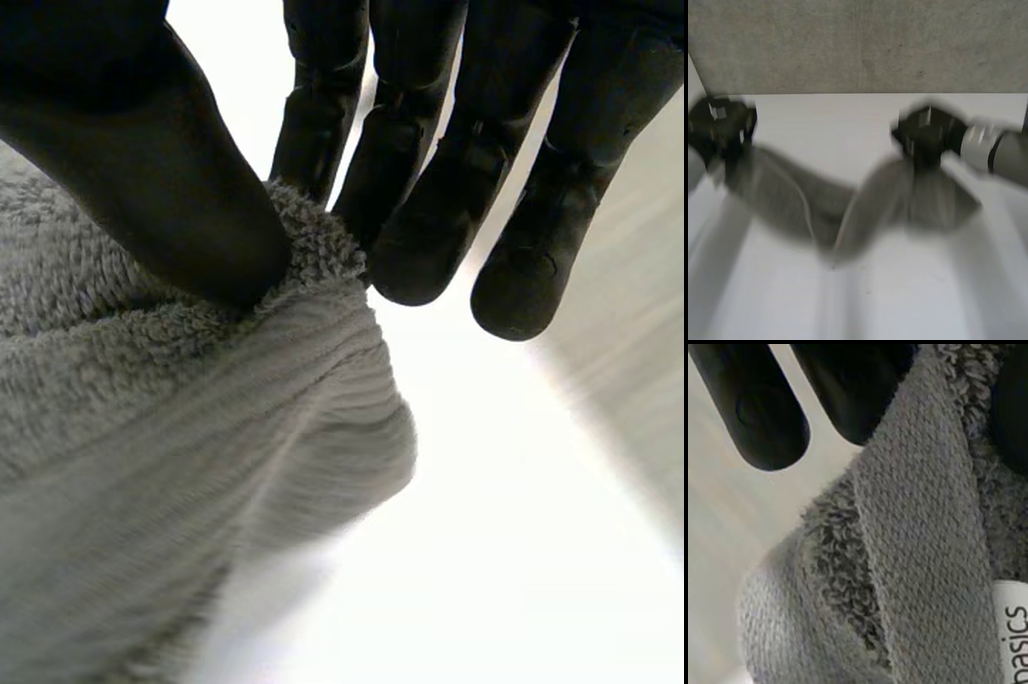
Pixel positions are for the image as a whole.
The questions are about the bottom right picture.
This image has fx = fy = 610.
depth to the surface at (727, 601): 675 millimeters.
the surface at (734, 540) camera distance: 665 millimeters.
lens-to-surface at (728, 449) distance: 644 millimeters.
estimated 3D distance, the surface at (727, 601) to the surface at (728, 449): 162 millimeters.
